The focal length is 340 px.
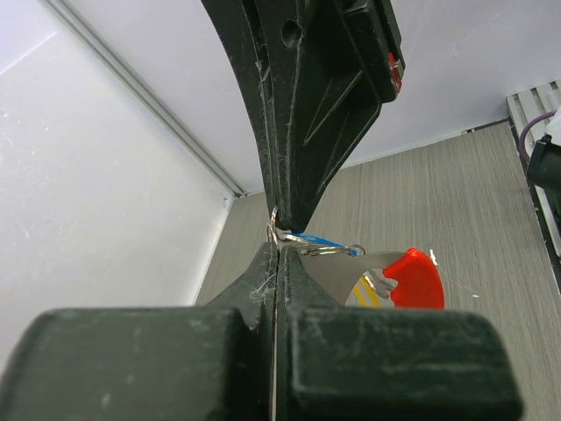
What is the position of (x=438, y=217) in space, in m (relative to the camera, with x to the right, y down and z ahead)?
(0.277, 0.010, 0.599)

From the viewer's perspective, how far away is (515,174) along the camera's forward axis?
567 mm

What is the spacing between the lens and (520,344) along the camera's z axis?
1.388ft

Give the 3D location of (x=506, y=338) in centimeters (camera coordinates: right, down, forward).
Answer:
(28.9, 16.1, 43.5)

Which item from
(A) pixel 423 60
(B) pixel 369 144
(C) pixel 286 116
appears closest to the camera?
(C) pixel 286 116

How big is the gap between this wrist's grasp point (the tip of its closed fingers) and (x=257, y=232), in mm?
715

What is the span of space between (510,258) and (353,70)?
18.48 inches

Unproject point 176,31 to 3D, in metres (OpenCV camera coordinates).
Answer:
(-0.217, -0.377, 0.708)

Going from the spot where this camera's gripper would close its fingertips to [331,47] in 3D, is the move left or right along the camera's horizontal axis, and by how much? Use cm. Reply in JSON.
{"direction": "right", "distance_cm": 2.4}

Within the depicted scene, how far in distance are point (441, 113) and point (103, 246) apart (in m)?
0.762

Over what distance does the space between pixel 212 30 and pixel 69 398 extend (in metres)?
0.777

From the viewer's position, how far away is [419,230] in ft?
1.987

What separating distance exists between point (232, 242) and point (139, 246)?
23.1 cm

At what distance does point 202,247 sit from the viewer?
917mm

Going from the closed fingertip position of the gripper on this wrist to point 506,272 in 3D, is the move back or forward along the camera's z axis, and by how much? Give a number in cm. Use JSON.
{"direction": "forward", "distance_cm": 33.4}

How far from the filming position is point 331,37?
0.472 ft

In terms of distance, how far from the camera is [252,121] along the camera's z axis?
0.485ft

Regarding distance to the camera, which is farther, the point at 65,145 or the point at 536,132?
the point at 65,145

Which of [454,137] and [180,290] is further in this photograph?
[180,290]

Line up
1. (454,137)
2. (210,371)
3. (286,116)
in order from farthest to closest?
(454,137) > (286,116) > (210,371)

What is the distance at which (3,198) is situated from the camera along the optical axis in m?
0.579

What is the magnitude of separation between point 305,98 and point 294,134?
0.055ft

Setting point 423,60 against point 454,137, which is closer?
point 423,60

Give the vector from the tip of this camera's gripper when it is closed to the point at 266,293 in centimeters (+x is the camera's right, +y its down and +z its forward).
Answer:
(-0.2, 0.4, -5.9)

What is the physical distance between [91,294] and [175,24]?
0.566m

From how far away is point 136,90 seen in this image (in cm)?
82.5

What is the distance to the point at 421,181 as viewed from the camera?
0.671 m
